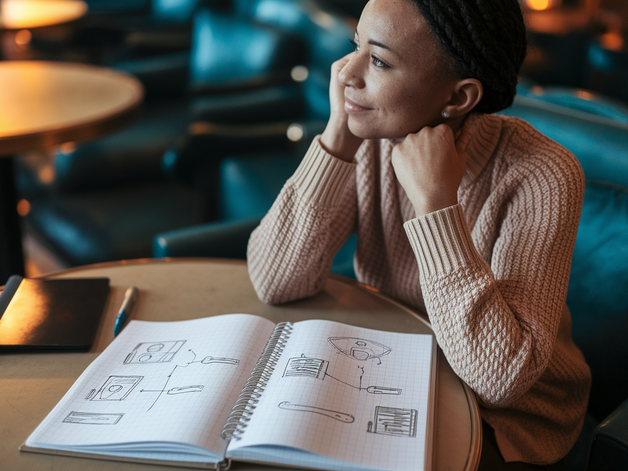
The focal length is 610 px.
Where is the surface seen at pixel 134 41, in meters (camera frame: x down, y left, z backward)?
(-1.05, 0.97, -3.29)

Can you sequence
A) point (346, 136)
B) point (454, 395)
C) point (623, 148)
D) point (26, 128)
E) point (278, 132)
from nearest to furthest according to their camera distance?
point (454, 395)
point (346, 136)
point (623, 148)
point (26, 128)
point (278, 132)

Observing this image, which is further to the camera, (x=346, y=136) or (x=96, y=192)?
(x=96, y=192)

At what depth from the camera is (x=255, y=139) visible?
2.19 m

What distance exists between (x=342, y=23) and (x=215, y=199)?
83 cm

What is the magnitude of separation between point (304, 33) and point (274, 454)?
2200 millimetres

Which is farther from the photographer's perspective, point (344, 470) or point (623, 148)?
point (623, 148)

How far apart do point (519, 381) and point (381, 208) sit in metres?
0.39

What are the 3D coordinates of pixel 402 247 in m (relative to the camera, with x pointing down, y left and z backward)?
(0.02, -0.15, -1.04)

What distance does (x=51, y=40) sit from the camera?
4504mm

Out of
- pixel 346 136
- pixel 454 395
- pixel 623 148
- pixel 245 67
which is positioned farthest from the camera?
pixel 245 67

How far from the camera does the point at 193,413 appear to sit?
0.65m

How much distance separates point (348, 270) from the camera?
4.89 feet

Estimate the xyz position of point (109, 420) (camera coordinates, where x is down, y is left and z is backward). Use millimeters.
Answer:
(202, 224, -663)

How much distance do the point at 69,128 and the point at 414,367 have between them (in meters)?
1.11

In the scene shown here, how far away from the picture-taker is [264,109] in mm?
2405

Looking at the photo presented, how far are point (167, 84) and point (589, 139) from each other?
229cm

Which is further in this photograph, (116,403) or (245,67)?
(245,67)

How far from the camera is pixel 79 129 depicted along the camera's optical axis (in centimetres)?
151

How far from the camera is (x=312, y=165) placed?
38.5 inches

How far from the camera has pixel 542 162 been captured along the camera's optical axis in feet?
2.88

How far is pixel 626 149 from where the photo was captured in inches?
45.4

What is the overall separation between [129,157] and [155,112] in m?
0.51
